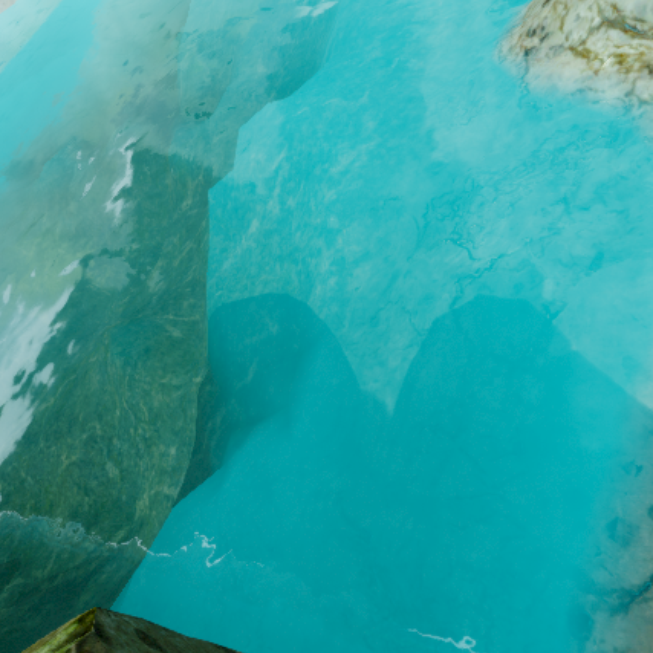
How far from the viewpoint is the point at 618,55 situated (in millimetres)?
6266

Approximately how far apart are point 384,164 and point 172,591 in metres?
6.86

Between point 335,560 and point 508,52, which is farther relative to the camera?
point 508,52

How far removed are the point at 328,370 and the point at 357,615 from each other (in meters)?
3.21

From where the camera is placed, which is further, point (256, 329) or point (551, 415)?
point (256, 329)

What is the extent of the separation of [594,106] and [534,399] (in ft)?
13.0

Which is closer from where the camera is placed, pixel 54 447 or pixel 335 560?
pixel 335 560

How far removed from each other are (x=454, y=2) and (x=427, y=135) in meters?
3.66

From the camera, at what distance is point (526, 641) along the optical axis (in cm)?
414

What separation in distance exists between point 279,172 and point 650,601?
8.57 metres

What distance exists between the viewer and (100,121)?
24.9 metres

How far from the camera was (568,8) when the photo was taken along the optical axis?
6734mm

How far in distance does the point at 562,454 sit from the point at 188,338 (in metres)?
11.3

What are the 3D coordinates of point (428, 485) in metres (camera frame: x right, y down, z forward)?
(1.10, 1.73, 5.50)

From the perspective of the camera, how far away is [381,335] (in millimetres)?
7168

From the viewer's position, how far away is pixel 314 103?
9482 millimetres

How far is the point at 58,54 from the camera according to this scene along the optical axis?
88.4 ft

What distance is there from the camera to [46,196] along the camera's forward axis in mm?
22031

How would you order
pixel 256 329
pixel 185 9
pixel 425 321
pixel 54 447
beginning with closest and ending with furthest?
pixel 425 321 → pixel 256 329 → pixel 54 447 → pixel 185 9

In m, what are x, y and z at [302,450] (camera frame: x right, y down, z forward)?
(-0.35, 1.67, 6.71)

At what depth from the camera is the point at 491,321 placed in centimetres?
591

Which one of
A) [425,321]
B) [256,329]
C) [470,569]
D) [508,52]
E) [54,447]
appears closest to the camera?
[470,569]

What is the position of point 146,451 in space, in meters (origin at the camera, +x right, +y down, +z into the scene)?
(-5.15, 3.53, 13.69)
